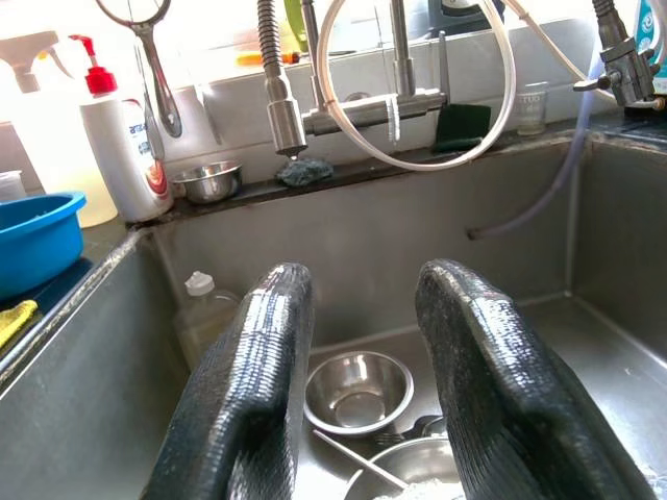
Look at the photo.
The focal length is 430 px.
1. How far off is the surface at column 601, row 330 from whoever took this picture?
It's 50.8 cm away.
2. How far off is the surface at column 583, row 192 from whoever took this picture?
It's 51.6 cm away.
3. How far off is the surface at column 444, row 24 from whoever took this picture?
It's 53.2 cm away.
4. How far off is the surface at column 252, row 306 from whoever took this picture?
It's 7.0 cm away.
